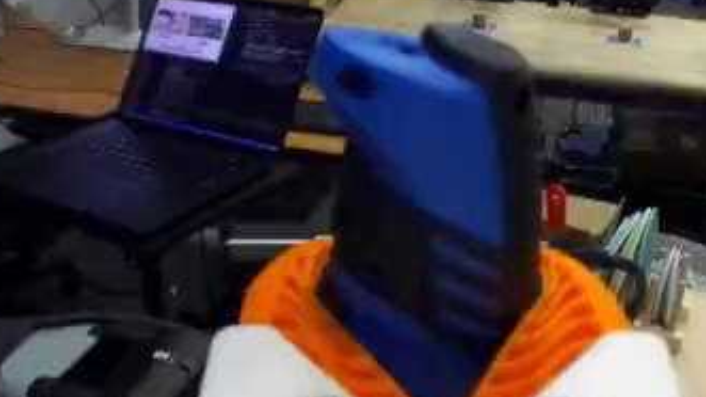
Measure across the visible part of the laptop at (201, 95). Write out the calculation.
Actual size ≈ 39.6 cm
Opposite edges: (76, 212), (297, 7)
Apparent size = √((297 − 76)² + (212 − 7)²) = 301 px
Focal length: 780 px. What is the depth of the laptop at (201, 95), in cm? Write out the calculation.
Depth = focal length × actual size / apparent size = 780 × 39.6 / 301 = 102.6 cm
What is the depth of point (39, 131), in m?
1.55
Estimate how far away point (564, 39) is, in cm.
254.4
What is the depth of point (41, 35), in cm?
192.7
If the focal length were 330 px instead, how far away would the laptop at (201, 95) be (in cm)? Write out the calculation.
Depth = focal length × actual size / apparent size = 330 × 39.6 / 301 = 43.4 cm
